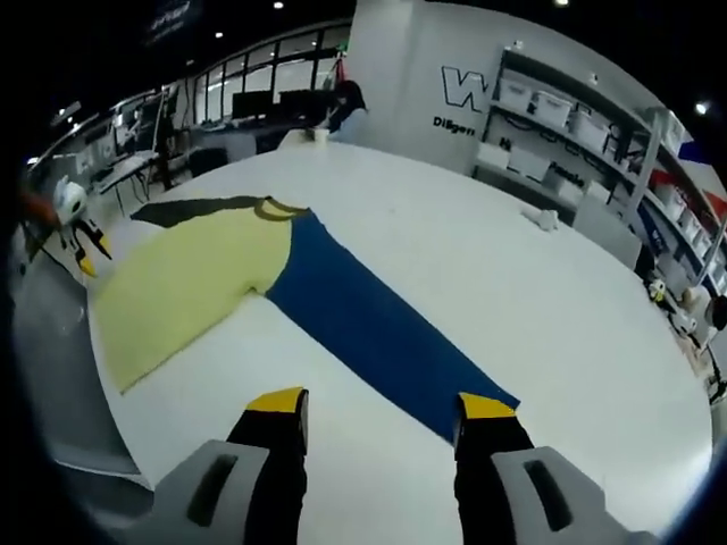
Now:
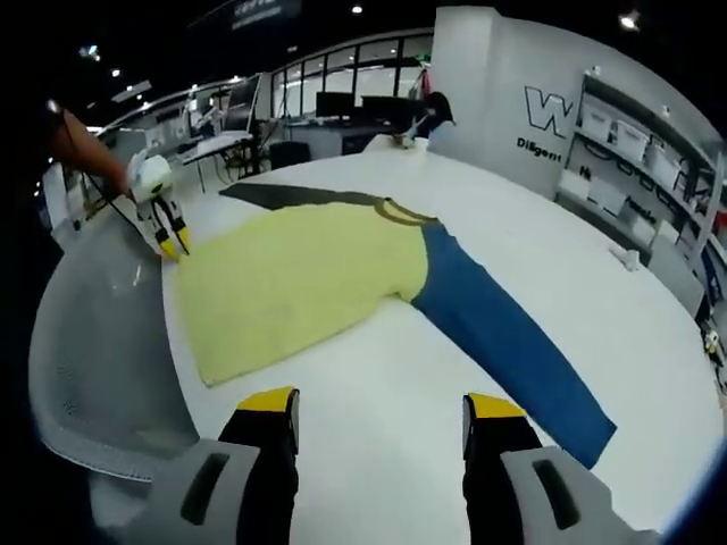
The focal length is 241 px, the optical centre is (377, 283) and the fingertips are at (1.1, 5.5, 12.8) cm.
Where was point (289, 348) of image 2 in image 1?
[172, 350]
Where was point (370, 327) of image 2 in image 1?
[232, 323]
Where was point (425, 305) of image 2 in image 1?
[277, 296]
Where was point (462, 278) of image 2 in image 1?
[322, 264]
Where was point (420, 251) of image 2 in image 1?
[285, 244]
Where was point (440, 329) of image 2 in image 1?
[290, 318]
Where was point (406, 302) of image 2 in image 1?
[261, 295]
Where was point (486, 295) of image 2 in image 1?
[346, 278]
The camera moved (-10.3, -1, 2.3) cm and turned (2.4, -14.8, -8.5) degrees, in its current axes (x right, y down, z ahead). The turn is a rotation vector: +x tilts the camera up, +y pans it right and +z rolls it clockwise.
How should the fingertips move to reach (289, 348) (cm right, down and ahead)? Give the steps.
In image 1: (172, 350)
Lens distortion: too large to triangulate
Depth by eye ≈ 22.0 cm
Right of the camera ≈ -8.7 cm
Down from the camera ≈ 6.3 cm
Offset = (right, down, depth) − fingertips = (-8.7, 6.3, 22.0) − (1.1, 5.5, 12.8) = (-9.8, 0.8, 9.2) cm
Would closing now pinch that exact spot? no
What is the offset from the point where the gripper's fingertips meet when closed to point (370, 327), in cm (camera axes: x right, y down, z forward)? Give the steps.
In image 1: (232, 323)
Lens distortion: too large to triangulate
Depth by eye ≈ 24.8 cm
Right of the camera = (x − centre x) × depth / focal length = (370 − 377) × 24.8 / 241 = -0.7 cm
Down from the camera = (y − centre y) × depth / focal length = (327 − 283) × 24.8 / 241 = 4.5 cm
Offset = (right, down, depth) − fingertips = (-0.7, 4.5, 24.8) − (1.1, 5.5, 12.8) = (-1.8, -1.0, 12.0) cm
Would closing now pinch that exact spot? no
